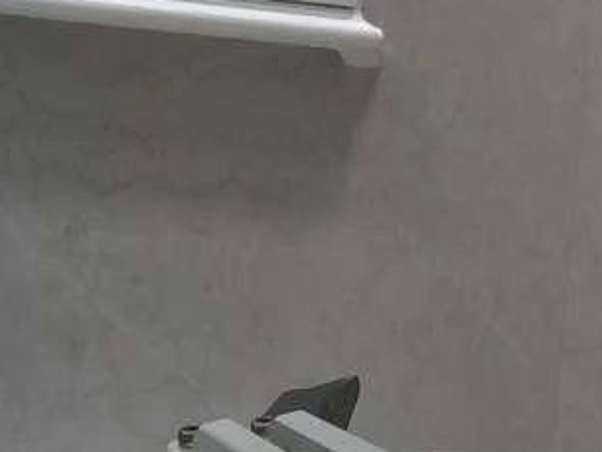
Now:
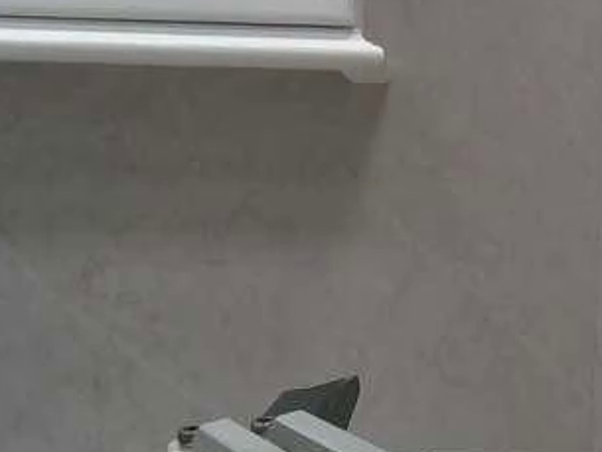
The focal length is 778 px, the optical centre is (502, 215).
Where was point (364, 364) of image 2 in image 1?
[338, 339]
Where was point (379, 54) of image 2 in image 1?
[379, 35]
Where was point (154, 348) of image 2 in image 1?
[133, 311]
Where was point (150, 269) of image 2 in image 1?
[135, 233]
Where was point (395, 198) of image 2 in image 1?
[380, 180]
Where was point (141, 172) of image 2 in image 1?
[133, 137]
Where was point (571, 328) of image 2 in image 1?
[541, 317]
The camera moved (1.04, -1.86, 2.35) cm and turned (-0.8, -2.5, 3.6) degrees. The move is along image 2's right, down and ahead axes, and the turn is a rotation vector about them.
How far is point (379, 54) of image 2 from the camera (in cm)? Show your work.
Match in image 1: (379, 35)
Lens distortion: small
With the camera's turn undone = (379, 35) rotated by (0.8, 2.5, -3.6) degrees = (402, 32)
Parallax in x = 402 - 379 = 23 px
Pixels from centre = 402 - 502 = -100 px
Depth = (focal length * move right - pixels from centre * move ahead) / parallax = (778 * 1.04 - (-100) * 2.35) / 23 = (809.12 - (-235)) / 23 = 1044.12 / 23 = 45.4 cm
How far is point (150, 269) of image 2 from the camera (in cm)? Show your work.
Match in image 1: (135, 233)
Lens distortion: small
With the camera's turn undone = (135, 233) rotated by (0.8, 2.5, -3.6) degrees = (177, 243)
Parallax in x = 177 - 150 = 27 px
Pixels from centre = 177 - 502 = -325 px
Depth = (focal length * move right - pixels from centre * move ahead) / parallax = (778 * 1.04 - (-325) * 2.35) / 27 = (809.12 - (-763.75)) / 27 = 1572.87 / 27 = 58.3 cm
